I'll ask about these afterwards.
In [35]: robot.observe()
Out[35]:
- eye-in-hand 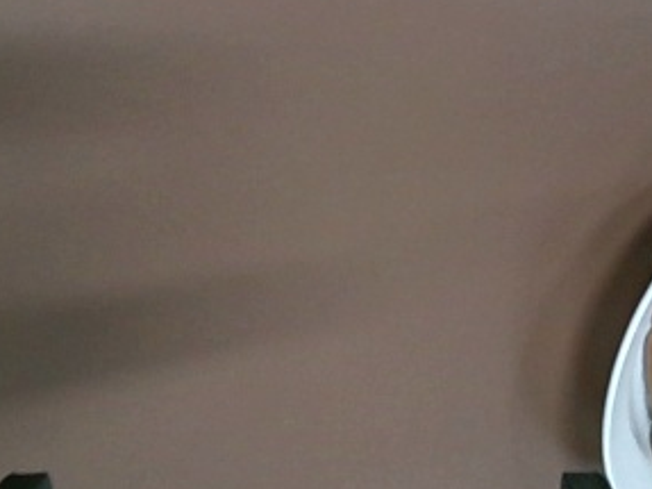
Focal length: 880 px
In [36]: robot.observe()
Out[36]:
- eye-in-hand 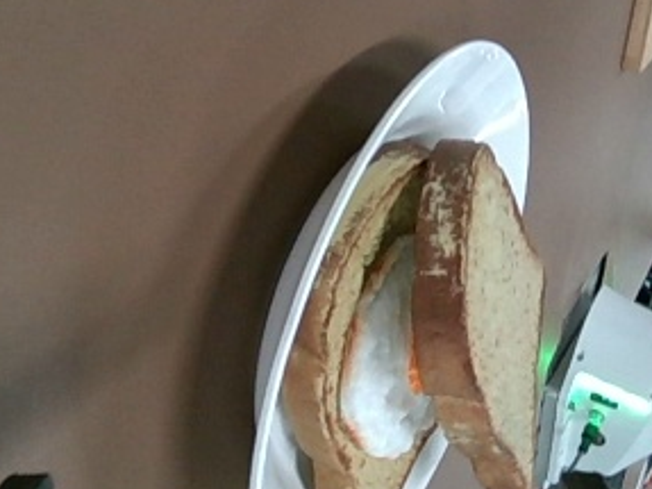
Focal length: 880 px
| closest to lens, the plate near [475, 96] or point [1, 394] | point [1, 394] |
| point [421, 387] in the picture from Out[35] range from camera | 0.408 metres |
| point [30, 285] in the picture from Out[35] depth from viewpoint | 0.304 metres |
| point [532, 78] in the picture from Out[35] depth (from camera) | 0.376 metres |
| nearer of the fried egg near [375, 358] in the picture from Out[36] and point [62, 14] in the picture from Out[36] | point [62, 14] in the picture from Out[36] |
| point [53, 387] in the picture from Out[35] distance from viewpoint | 0.321 metres |
